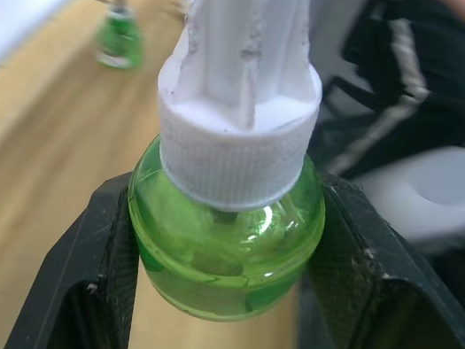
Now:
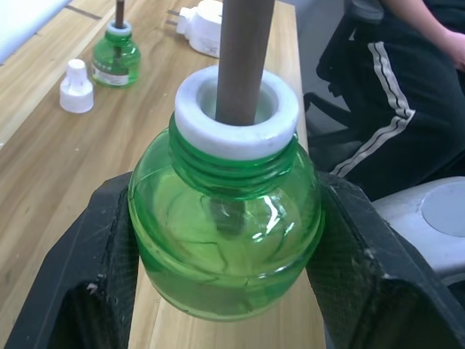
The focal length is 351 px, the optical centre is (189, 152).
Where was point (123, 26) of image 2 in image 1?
[124, 10]
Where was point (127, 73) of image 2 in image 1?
[130, 55]
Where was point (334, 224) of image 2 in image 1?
on the gripper
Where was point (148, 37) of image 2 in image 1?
[154, 20]
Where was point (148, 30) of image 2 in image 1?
[154, 12]
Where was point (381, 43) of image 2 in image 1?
[402, 20]
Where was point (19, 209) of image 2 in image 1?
[28, 174]
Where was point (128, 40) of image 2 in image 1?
[129, 24]
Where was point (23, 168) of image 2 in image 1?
[33, 139]
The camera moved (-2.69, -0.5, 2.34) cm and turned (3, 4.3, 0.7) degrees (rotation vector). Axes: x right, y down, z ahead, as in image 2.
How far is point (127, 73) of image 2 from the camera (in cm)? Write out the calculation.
In image 1: (130, 55)
Lens distortion: small
With the camera's turn undone = (130, 55) rotated by (-3, -4.3, -0.7) degrees = (102, 74)
Shift in x = 102 − 127 = -25 px
Pixels from centre = 102 − 189 = -87 px
Depth = (focal length × move right − pixels from centre × move ahead) / shift = (351 × (-2.69) − (-87) × 2.34) / (-25) = (-944.19 − (-203.58)) / (-25) = -740.61 / (-25) = 29.6 cm
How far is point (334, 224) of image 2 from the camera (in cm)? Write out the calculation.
In image 1: it moves with the camera, so can't triangulate
Depth ≈ 7.2 cm
